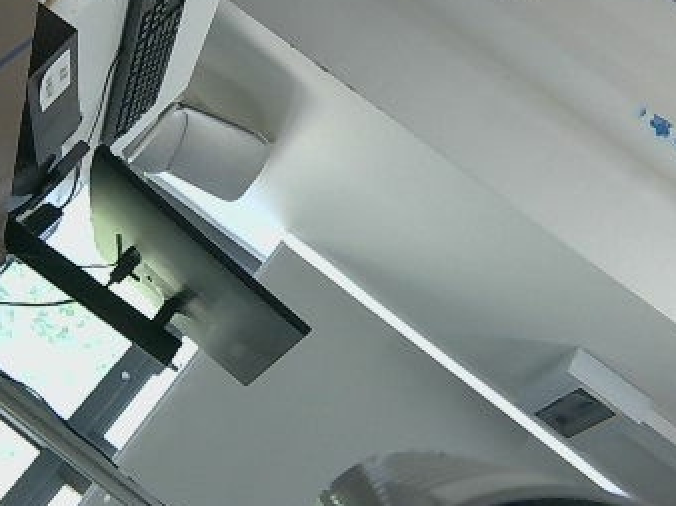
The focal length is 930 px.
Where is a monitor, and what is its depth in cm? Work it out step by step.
Position in the image: (201, 289)
Opposite edges: (91, 196), (275, 361)
Apparent span = sqrt((275 - 91)^2 + (361 - 196)^2) = 247 px
True span: about 31.4 cm
Distance from the camera = focal length * true span / apparent span = 930 * 31.4 / 247 = 118.2 cm
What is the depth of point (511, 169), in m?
2.382
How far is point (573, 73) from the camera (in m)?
2.407
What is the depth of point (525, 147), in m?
2.417
